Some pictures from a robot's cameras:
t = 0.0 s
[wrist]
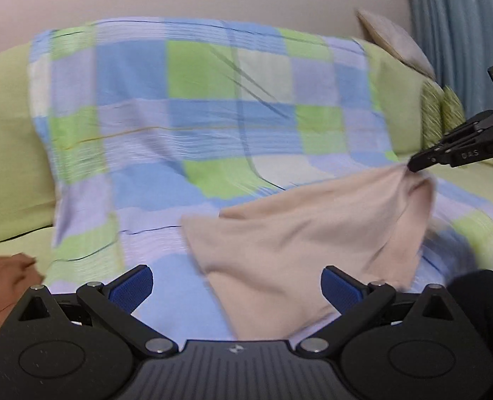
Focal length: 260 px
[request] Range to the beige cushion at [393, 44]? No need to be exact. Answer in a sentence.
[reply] Seen from the camera, the beige cushion at [393, 44] lies at a depth of 96 cm.
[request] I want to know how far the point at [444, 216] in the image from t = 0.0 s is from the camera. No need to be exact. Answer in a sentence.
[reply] From the look of it, the point at [444, 216] in the image from t = 0.0 s is 41 cm from the camera.
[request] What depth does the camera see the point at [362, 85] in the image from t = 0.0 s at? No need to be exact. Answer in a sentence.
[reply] The point at [362, 85] in the image from t = 0.0 s has a depth from the camera of 74 cm.
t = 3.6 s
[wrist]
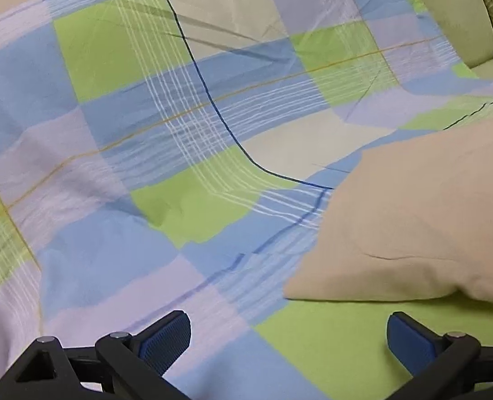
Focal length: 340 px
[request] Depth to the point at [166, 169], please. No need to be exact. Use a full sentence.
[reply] The distance from the camera to the point at [166, 169] comes out to 43 cm.
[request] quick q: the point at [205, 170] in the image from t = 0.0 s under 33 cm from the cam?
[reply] no
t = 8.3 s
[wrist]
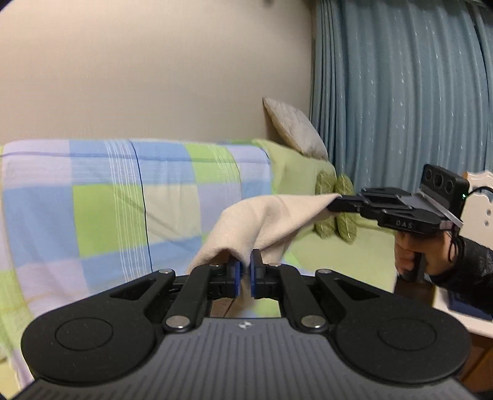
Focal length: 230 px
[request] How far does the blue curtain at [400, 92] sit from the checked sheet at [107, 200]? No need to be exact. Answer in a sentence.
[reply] The checked sheet at [107, 200] and the blue curtain at [400, 92] sit about 177 cm from each other.
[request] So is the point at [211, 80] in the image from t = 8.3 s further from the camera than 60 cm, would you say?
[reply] yes
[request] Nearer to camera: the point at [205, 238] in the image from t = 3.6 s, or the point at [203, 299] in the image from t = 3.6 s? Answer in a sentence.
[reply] Between the point at [205, 238] in the image from t = 3.6 s and the point at [203, 299] in the image from t = 3.6 s, the one that comes first in depth is the point at [203, 299] in the image from t = 3.6 s.
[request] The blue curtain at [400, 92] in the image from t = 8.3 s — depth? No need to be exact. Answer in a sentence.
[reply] The blue curtain at [400, 92] in the image from t = 8.3 s appears at a camera distance of 122 cm.
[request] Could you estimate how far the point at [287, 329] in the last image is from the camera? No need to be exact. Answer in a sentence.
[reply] Measured from the camera, the point at [287, 329] in the last image is 6 cm away.
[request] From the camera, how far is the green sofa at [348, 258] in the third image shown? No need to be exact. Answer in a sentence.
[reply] The green sofa at [348, 258] in the third image shown appears at a camera distance of 95 cm.
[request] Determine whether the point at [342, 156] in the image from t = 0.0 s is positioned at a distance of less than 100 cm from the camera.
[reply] yes
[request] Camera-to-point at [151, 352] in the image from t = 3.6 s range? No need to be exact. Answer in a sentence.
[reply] In camera coordinates, the point at [151, 352] in the image from t = 3.6 s has a depth of 10 cm.
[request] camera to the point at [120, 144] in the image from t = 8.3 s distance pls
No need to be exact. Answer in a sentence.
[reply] Seen from the camera, the point at [120, 144] in the image from t = 8.3 s lies at a depth of 48 cm.
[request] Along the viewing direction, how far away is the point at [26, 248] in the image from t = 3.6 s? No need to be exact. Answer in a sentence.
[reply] The camera sees the point at [26, 248] in the image from t = 3.6 s at a depth of 37 cm.
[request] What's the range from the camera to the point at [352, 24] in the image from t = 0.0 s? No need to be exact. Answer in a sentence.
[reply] The point at [352, 24] in the image from t = 0.0 s has a depth from the camera of 105 cm.
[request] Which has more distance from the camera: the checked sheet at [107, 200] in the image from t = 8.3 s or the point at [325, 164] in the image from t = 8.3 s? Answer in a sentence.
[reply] Of the point at [325, 164] in the image from t = 8.3 s and the checked sheet at [107, 200] in the image from t = 8.3 s, the one farther from the camera is the point at [325, 164] in the image from t = 8.3 s.
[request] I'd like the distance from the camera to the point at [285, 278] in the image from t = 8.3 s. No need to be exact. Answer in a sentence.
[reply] The camera sees the point at [285, 278] in the image from t = 8.3 s at a depth of 9 cm.
